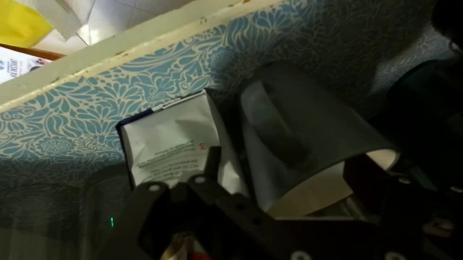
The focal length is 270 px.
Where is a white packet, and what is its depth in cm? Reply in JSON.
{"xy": [169, 134], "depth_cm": 17.7}
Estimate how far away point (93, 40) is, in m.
0.514
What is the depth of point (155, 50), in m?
0.162
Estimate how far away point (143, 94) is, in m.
0.185
